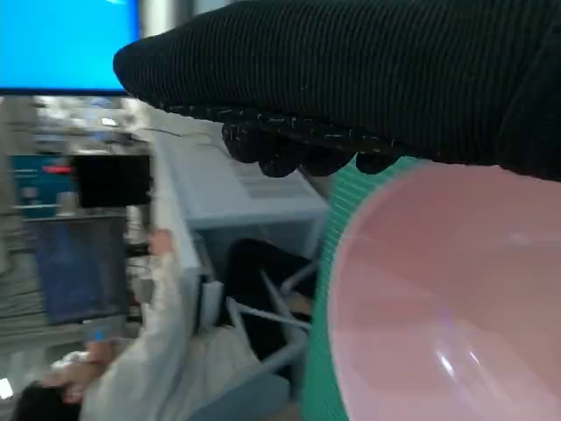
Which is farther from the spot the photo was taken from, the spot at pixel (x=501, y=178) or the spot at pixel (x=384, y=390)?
spot at pixel (x=384, y=390)
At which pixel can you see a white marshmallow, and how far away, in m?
White marshmallow not found.
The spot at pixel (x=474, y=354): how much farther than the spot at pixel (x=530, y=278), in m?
0.030
